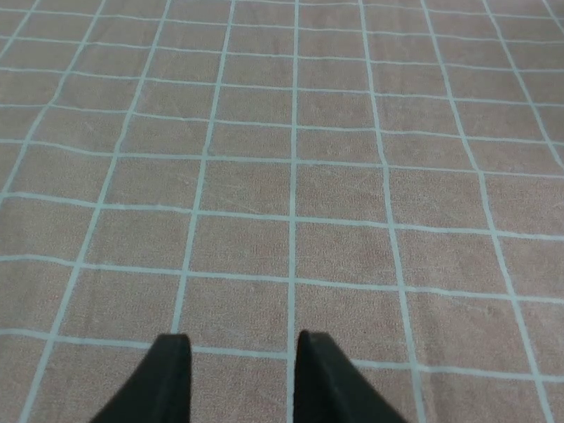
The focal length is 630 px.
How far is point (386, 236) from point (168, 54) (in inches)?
7.82

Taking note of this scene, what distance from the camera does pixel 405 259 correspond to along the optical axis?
29.9 cm

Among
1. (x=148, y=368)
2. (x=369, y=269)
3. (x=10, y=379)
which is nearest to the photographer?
(x=148, y=368)

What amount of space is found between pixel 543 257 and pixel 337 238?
3.72 inches

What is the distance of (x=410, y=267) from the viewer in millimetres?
296

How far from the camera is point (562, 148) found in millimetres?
375

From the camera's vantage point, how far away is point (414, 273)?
293mm

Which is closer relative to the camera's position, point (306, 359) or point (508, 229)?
point (306, 359)

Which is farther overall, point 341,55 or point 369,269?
point 341,55

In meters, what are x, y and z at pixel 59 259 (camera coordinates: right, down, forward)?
(-0.099, 0.022, 0.276)

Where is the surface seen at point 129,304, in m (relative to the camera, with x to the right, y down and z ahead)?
(-0.064, 0.039, 0.263)

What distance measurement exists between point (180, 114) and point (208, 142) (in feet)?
0.10

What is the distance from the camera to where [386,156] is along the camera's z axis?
35.4 cm

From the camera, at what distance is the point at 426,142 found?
0.37m

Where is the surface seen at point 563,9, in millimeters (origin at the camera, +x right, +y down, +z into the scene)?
(212, -153, 506)

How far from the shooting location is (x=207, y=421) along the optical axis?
0.23 metres

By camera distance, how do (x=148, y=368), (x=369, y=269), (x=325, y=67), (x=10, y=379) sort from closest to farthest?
1. (x=148, y=368)
2. (x=10, y=379)
3. (x=369, y=269)
4. (x=325, y=67)

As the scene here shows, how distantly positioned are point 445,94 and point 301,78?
89 mm

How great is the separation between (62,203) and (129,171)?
0.130 feet

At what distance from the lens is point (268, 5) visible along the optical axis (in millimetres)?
477

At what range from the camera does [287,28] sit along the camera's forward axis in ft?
1.48

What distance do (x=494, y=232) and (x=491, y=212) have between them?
15 mm

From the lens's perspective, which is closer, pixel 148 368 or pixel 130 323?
pixel 148 368
